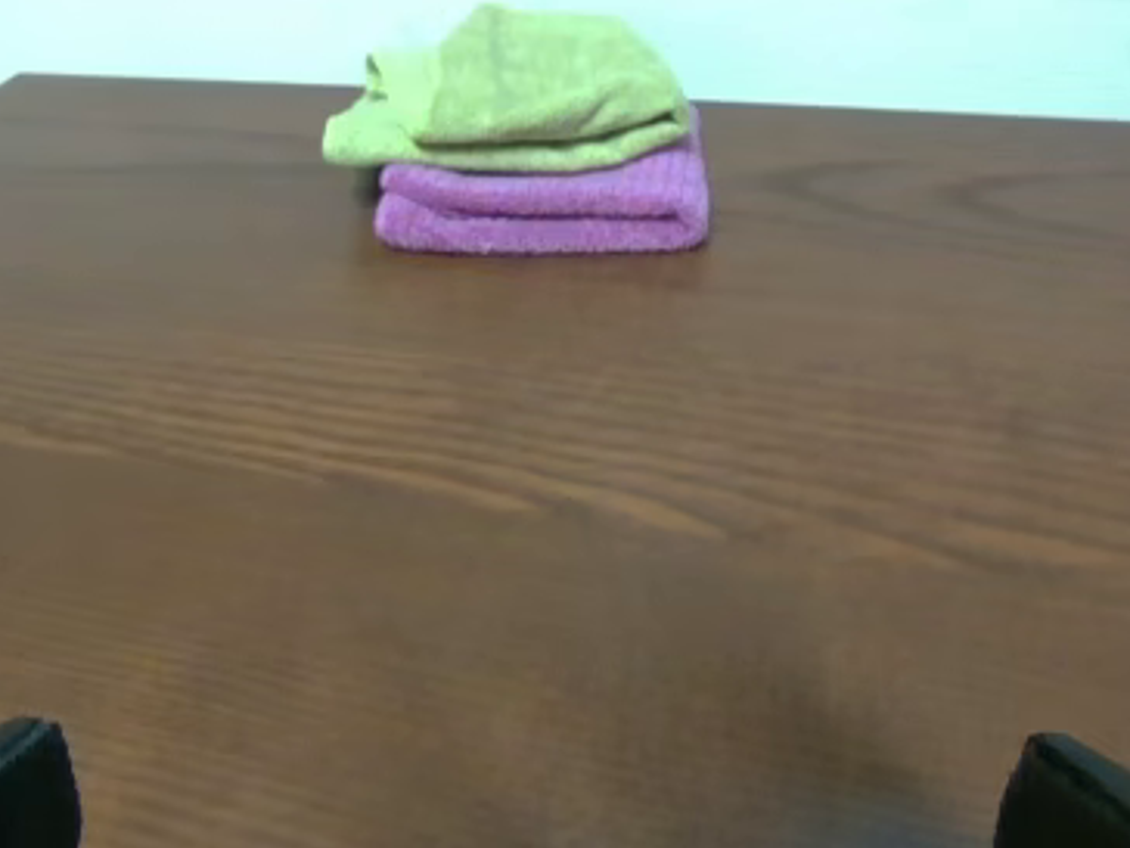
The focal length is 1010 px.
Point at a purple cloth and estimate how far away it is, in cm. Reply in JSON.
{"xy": [628, 206], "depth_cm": 45.9}
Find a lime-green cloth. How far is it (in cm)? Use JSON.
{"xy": [544, 91], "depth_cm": 47.6}
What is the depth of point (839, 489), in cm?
34.3
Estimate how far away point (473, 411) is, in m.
0.386
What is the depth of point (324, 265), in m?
0.479
